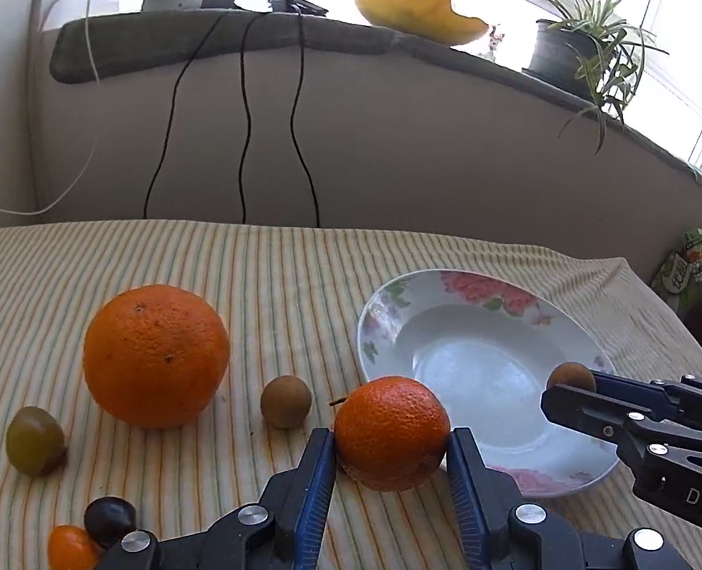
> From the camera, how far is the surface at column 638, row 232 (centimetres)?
approx. 63.4 centimetres
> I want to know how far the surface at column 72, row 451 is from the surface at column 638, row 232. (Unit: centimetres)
approx. 87.6 centimetres
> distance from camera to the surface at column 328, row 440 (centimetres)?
approx. 10.7 centimetres
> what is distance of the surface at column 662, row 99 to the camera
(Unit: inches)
approx. 46.1 inches
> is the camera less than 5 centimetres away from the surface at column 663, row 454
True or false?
false
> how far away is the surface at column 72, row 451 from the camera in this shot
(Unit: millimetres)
approx. 148 millimetres
